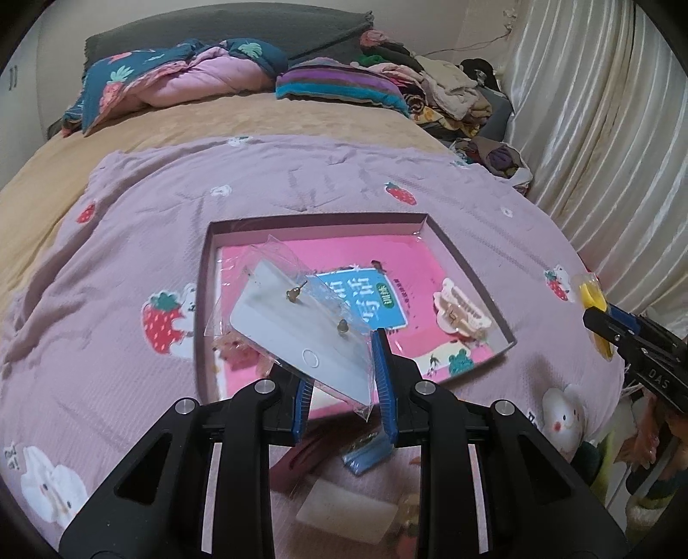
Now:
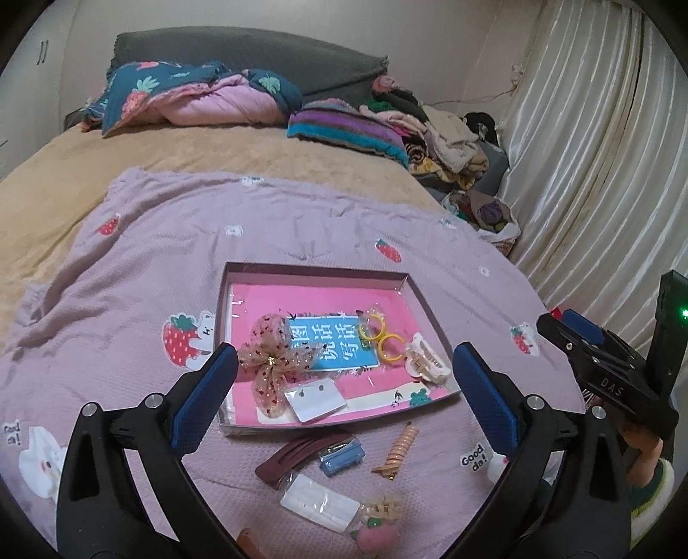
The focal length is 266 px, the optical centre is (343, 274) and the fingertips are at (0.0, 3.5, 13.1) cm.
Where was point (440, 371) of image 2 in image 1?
[479, 322]
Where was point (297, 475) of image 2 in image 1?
[315, 480]
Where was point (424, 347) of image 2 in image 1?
[457, 295]
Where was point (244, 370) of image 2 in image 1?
[242, 352]
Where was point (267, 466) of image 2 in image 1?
[275, 472]
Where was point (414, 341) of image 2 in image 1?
[444, 289]
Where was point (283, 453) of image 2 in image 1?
[294, 453]
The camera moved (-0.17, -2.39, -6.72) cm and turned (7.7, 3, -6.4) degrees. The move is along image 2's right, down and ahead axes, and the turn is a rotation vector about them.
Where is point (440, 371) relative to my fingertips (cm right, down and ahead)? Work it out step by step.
Match in image 1: (479, 322)
Lens distortion: too large to triangulate
Depth by eye ≈ 32.2 cm
Right of the camera ≈ 13.0 cm
Down from the camera ≈ 13.0 cm
Offset = (right, down, depth) - fingertips = (13.0, 13.0, 32.2) - (0.0, 3.5, 13.1) = (13.0, 9.5, 19.1) cm
Is that point where the fingertips would close? no
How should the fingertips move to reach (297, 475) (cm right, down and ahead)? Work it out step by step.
Match in image 1: (315, 480)
Lens distortion: too large to triangulate
Depth by eye ≈ 19.2 cm
Right of the camera ≈ -4.3 cm
Down from the camera ≈ 18.7 cm
Offset = (right, down, depth) - fingertips = (-4.3, 18.7, 19.2) - (0.0, 3.5, 13.1) = (-4.3, 15.2, 6.1) cm
Is that point where the fingertips would close? no
